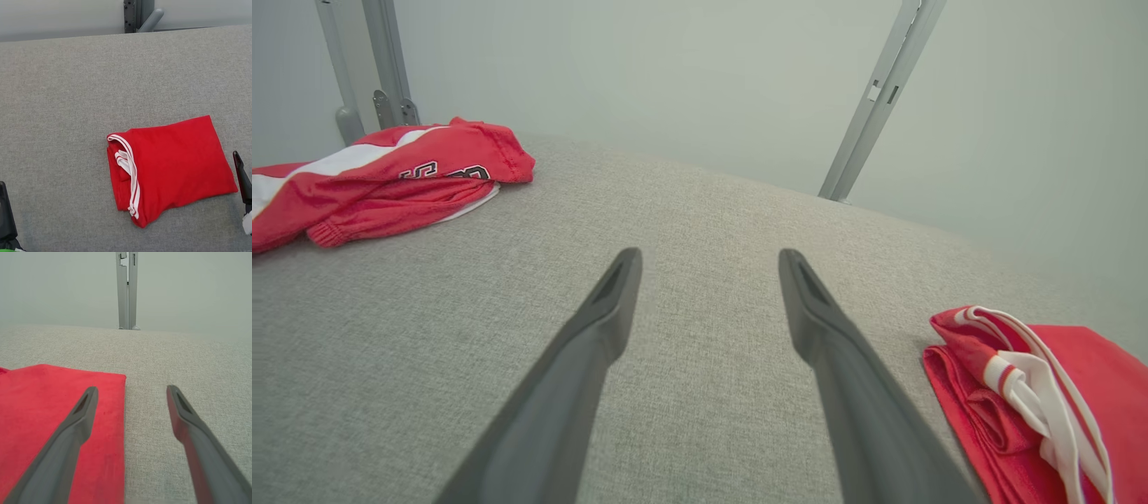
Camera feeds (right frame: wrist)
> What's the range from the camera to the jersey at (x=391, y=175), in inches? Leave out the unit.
9.5
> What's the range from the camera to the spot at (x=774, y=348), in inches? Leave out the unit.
9.0
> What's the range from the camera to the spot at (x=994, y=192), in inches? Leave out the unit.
29.7
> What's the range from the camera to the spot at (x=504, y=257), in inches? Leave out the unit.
9.6
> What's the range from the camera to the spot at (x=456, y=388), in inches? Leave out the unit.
6.8
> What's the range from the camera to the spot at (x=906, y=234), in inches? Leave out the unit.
16.5
